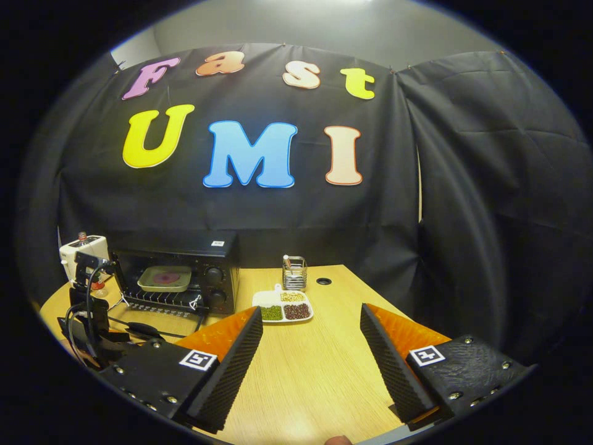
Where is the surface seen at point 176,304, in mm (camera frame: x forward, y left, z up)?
(380, 298, -223)

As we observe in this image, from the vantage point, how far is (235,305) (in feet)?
1.489

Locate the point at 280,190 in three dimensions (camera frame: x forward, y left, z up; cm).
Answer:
(74.0, 6.0, 13.9)

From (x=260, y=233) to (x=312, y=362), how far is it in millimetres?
551

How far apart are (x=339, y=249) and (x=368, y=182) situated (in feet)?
1.159

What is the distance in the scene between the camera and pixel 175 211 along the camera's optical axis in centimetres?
67.6

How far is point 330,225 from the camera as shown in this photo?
0.799 m

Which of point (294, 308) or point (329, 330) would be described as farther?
point (294, 308)

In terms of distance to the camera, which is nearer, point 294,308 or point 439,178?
point 294,308

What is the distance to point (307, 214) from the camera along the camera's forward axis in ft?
2.539

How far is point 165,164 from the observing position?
0.632m

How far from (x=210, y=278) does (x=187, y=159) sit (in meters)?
0.538

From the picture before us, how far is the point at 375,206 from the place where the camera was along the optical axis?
83.2 cm

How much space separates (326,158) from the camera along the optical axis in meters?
0.754

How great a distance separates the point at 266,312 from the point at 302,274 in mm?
195

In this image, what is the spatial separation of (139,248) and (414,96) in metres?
1.385

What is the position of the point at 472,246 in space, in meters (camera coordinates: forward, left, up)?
(0.537, -0.679, -0.104)

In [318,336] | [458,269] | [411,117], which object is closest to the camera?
[318,336]

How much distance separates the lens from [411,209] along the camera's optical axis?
818 mm

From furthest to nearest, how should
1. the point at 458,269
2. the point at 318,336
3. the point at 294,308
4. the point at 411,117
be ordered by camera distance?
1. the point at 411,117
2. the point at 458,269
3. the point at 294,308
4. the point at 318,336

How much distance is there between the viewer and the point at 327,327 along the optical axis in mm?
420

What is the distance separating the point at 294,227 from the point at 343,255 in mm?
261

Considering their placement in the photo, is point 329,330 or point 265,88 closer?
point 329,330
